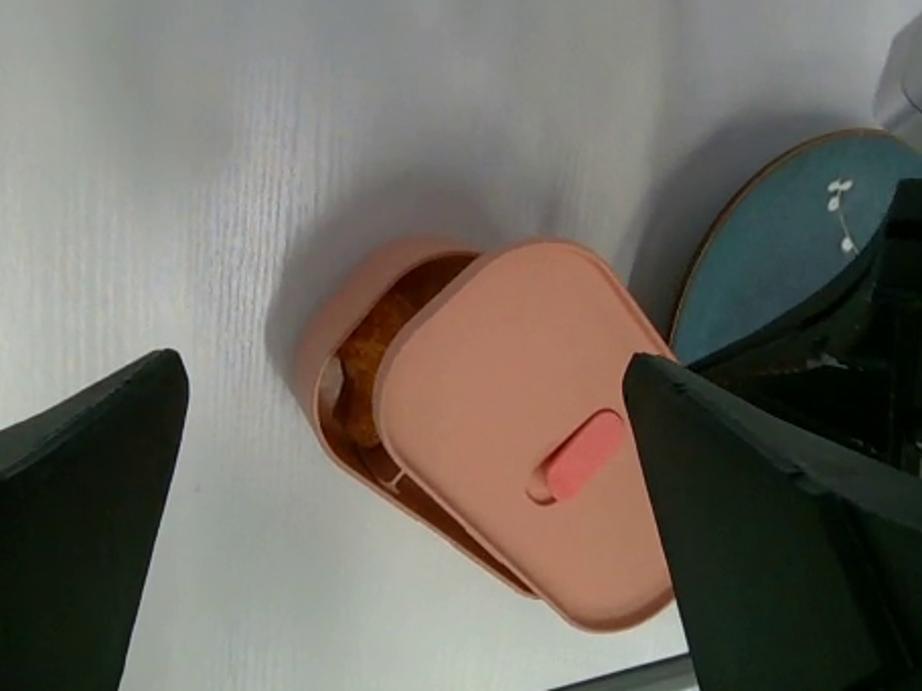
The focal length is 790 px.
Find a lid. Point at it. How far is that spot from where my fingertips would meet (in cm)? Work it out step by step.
Where the fingertips would meet: at (410, 369), depth ~ 14.9 cm
Lid: at (501, 402), depth ~ 29.1 cm
Ahead = object depth - fingertip depth = 29.1 - 14.9 = 14.2 cm
Right of the fingertips ~ 3.2 cm
Down from the fingertips ~ 3.1 cm
Total distance = sqrt(ahead**2 + right**2 + down**2) = sqrt(14.2**2 + 3.2**2 + 3.1**2) = 14.9 cm
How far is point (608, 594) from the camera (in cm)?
33.4
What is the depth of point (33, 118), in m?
0.27
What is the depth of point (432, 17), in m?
0.32
